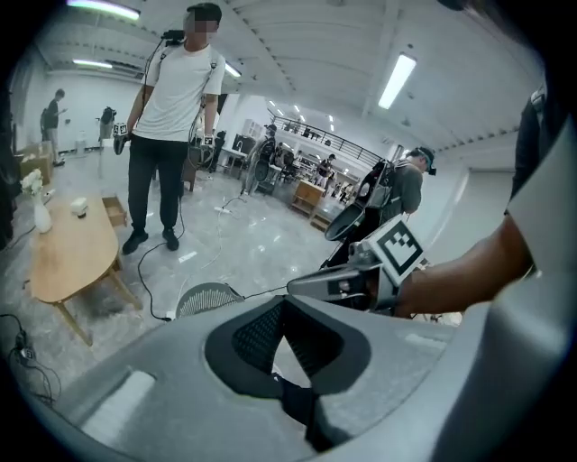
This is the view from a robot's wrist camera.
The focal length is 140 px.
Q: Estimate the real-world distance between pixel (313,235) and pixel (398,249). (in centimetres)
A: About 237.0 cm
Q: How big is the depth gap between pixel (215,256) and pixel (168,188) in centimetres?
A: About 33.9 cm
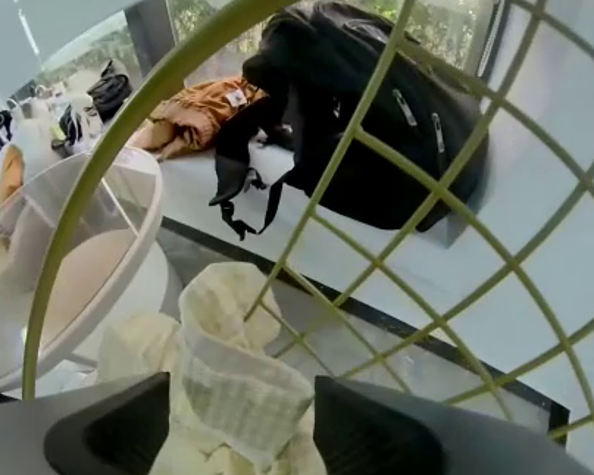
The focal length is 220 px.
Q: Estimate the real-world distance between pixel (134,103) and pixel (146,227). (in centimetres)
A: About 23.2 cm
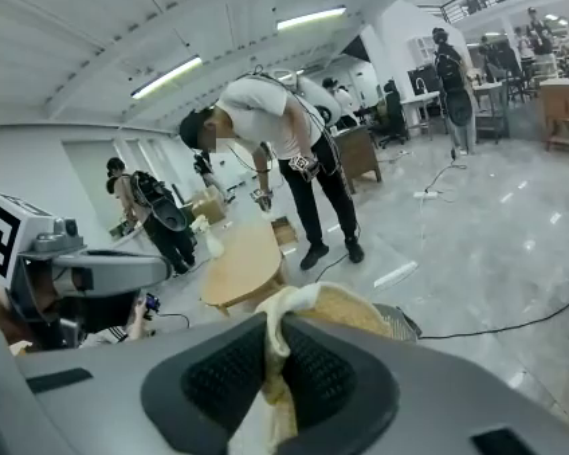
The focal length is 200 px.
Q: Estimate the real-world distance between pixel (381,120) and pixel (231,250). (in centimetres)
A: About 428.0 cm
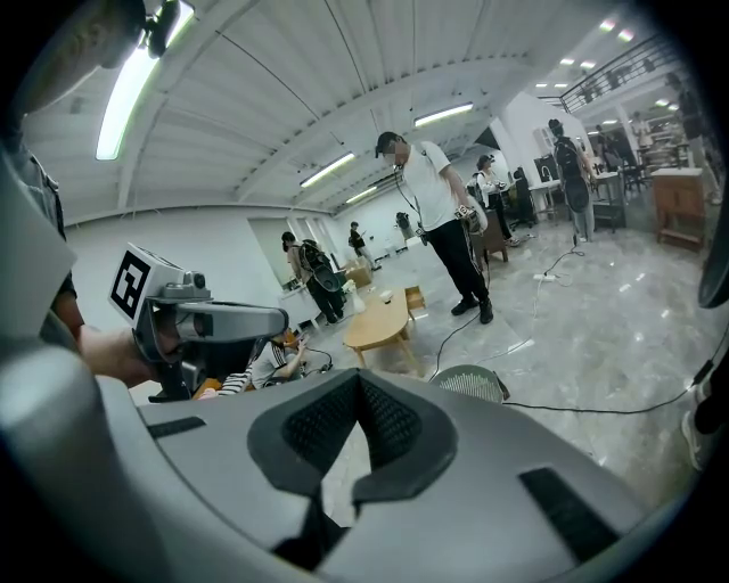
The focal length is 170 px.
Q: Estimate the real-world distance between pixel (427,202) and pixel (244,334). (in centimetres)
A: About 139.0 cm
